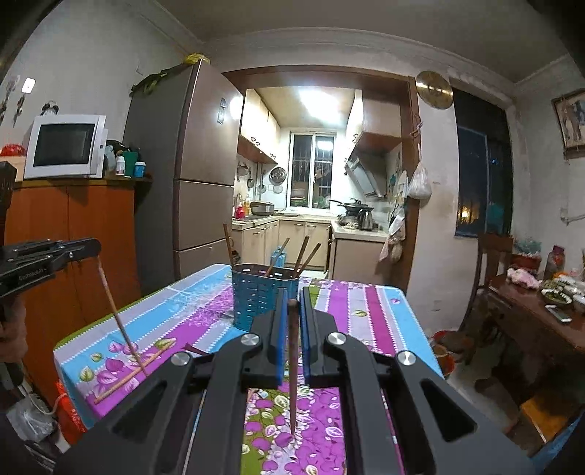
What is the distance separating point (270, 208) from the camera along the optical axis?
3281 mm

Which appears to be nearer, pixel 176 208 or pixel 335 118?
pixel 176 208

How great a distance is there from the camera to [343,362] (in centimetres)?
6.8

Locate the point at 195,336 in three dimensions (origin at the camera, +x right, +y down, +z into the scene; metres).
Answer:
(-0.216, 0.207, 0.428)

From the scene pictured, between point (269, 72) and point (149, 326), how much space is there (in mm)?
1855

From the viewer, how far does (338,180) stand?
363.2 cm

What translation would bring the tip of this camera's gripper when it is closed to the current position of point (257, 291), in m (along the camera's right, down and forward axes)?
(-0.076, 0.066, 0.323)

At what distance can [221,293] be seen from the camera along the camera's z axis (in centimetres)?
66.6

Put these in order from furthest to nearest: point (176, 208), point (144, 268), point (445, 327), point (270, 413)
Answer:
1. point (445, 327)
2. point (144, 268)
3. point (176, 208)
4. point (270, 413)

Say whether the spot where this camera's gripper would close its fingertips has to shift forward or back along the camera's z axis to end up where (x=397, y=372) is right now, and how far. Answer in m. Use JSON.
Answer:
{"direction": "back", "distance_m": 0.069}

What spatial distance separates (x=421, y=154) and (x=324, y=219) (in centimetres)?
198.3

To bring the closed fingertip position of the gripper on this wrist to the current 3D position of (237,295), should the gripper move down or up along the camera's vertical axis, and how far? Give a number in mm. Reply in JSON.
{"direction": "down", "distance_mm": 80}

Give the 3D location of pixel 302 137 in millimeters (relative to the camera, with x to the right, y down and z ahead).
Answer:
(141, -1808, 3596)

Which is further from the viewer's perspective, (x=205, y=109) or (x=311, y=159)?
(x=311, y=159)

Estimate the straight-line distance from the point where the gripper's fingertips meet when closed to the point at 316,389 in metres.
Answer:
0.280

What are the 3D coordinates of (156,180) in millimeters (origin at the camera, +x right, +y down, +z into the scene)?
(-721, -323, 985)

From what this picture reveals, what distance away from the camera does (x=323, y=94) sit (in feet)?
7.261

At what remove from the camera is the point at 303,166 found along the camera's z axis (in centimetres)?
369.2

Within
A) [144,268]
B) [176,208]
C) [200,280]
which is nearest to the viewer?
[200,280]

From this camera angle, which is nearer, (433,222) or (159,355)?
(159,355)

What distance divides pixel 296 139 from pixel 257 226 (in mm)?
2107

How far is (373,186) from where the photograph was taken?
7.658ft

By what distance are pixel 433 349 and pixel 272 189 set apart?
327.5cm

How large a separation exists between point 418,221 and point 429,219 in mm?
90

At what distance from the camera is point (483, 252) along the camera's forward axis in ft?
4.449

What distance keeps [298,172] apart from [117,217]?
10.565ft

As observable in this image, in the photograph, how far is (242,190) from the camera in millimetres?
3143
